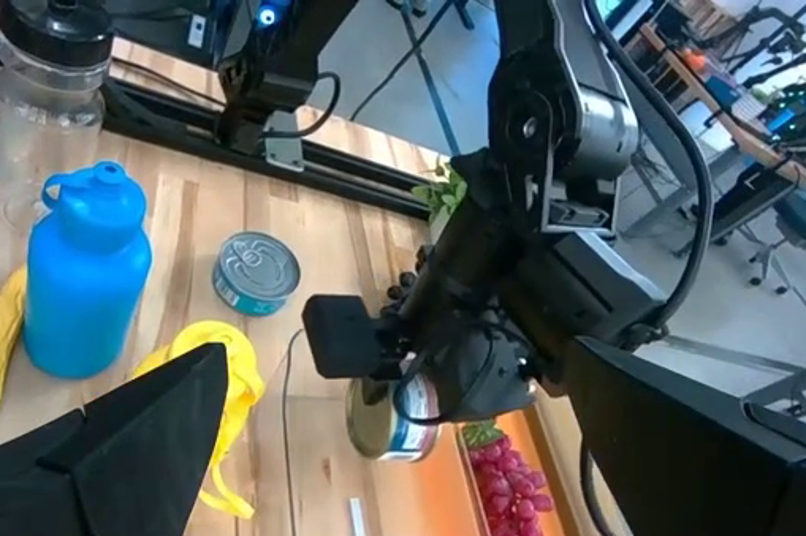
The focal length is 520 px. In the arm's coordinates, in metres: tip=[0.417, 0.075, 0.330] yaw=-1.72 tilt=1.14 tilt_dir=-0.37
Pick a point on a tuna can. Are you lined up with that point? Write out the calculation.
Tuna can: at (395, 419)
Going straight down, the gripper lands: below the picture
Offset right in the picture: about 0.127 m
Offset up in the picture: about 0.124 m
Picture right, in the arm's axes = (cos(yaw), sin(yaw)) = (cos(-1.72), sin(-1.72)) = (-0.149, -0.989)
Picture up, in the arm's axes = (-sin(yaw), cos(yaw)) = (0.989, -0.149)
Move = offset right * picture right + offset up * picture up = 0.127 * (-0.149, -0.989) + 0.124 * (0.989, -0.149) = (0.104, -0.144) m
Target = tip + move = (0.417, 0.075) + (0.104, -0.144) = (0.521, -0.069) m
Distance to move = sqrt(0.104^2 + (-0.144)^2) = 0.178 m
Lined up (within 0.02 m)? 0.178 >= 0.02, so no
